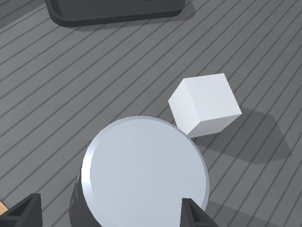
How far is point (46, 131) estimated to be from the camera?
0.939 feet

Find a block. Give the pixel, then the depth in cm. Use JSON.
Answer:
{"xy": [204, 105], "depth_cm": 29.3}

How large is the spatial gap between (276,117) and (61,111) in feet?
0.765

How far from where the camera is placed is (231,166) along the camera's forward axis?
32.4cm

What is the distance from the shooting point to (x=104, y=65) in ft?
1.096

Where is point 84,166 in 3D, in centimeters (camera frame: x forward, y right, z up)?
(17.3, -3.6, -2.9)

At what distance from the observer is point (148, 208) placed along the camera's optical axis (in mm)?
171

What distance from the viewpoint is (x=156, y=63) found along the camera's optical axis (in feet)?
1.162

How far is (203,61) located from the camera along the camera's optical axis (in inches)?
14.74

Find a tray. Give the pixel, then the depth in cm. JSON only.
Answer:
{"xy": [118, 2], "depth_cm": 37.4}

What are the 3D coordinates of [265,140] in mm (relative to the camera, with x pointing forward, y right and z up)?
(350, 120, -28)

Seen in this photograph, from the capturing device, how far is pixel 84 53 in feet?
1.094

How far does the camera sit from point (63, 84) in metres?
0.311

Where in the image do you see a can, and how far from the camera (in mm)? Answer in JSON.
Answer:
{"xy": [135, 187], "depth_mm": 174}
